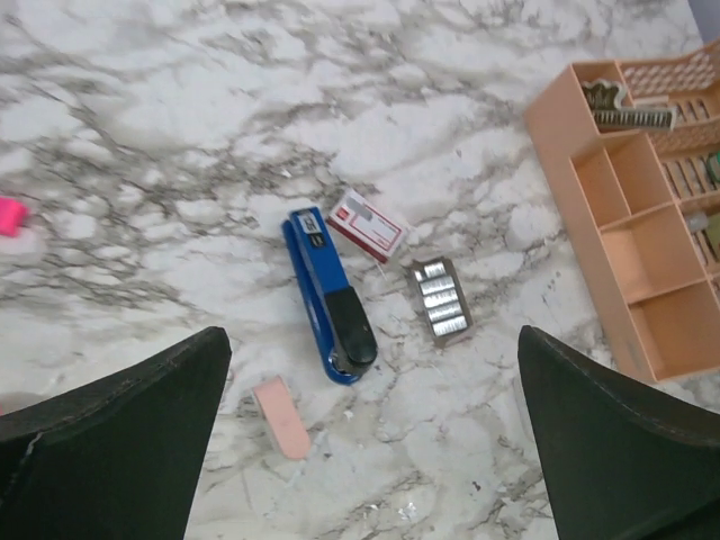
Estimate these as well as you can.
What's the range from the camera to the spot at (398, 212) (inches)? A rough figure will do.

19 in.

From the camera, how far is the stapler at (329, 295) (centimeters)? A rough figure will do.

38 cm.

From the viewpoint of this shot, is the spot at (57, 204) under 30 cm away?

No.

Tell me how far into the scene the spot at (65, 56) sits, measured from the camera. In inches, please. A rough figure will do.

17 in.

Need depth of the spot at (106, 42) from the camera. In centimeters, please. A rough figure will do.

45 cm.

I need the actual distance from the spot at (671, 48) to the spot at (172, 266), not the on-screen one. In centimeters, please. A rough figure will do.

72 cm.

